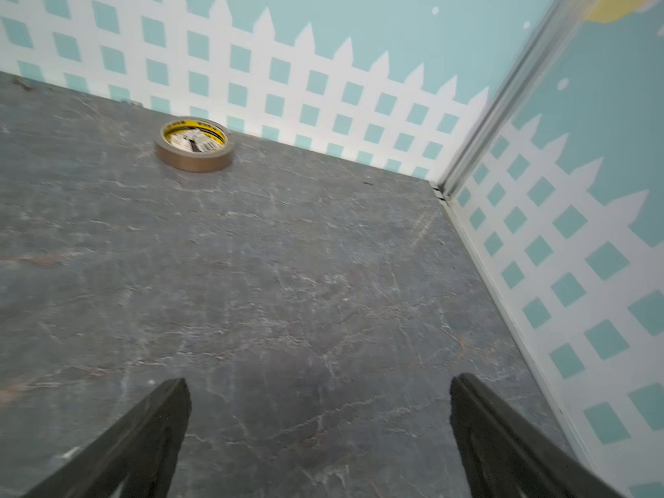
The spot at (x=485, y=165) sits 520 millimeters from the camera.
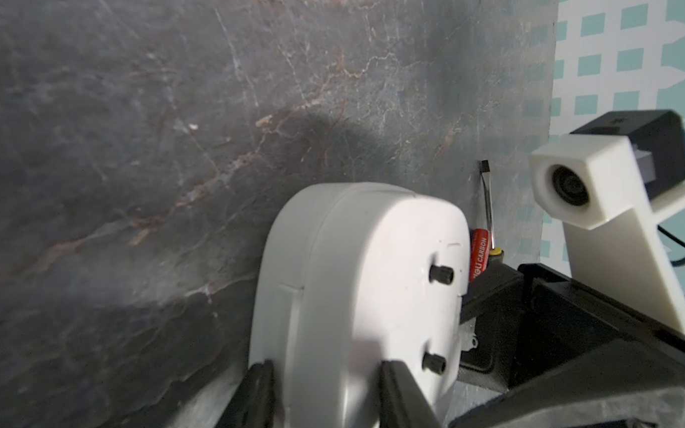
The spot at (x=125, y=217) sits 73 millimeters from the camera.
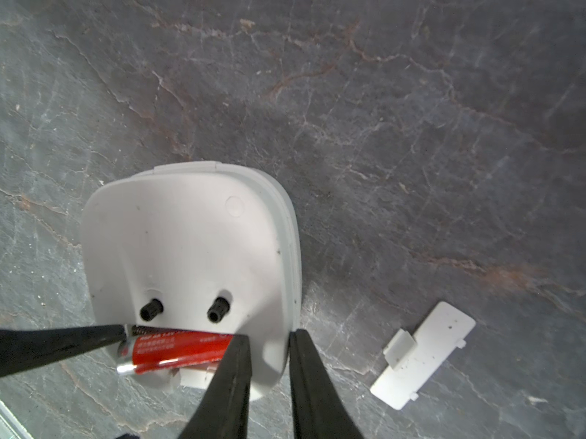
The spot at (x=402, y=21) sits 101 millimeters from the camera.
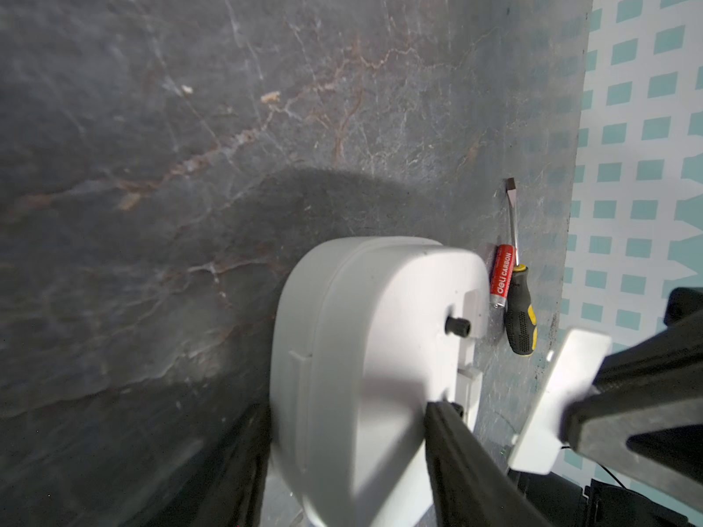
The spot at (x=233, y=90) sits 77 millimeters from the camera.
